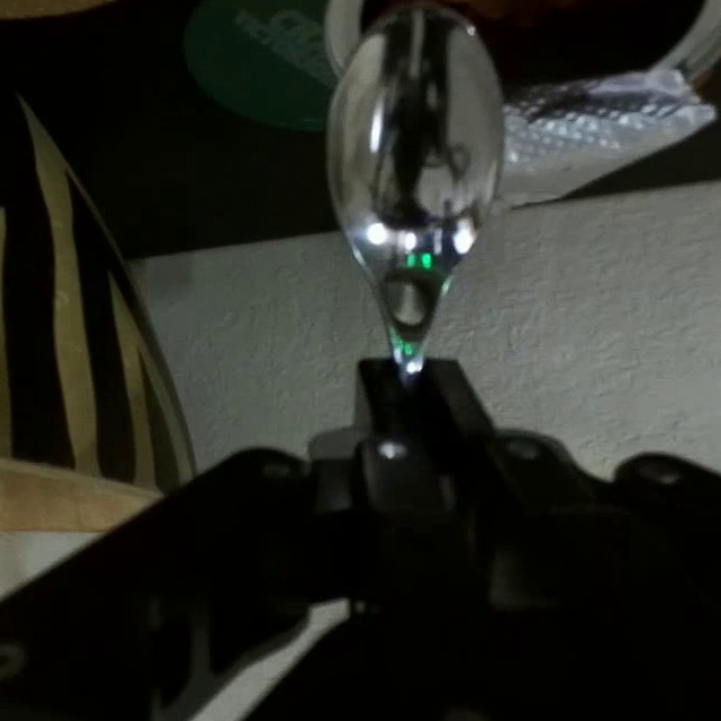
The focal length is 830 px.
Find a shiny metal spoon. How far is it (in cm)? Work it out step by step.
Location: (413, 130)
Edge pixels: (415, 3), (415, 374)
Size in pixels = 374 − 3 = 371 px
Real size ≈ 7.0 cm
Distance = focal length × real size ÷ size in pixels = 830 × 7.0 ÷ 371 = 15.7 cm
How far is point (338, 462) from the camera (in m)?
0.134
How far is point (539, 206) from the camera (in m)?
0.374
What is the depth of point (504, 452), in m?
0.128
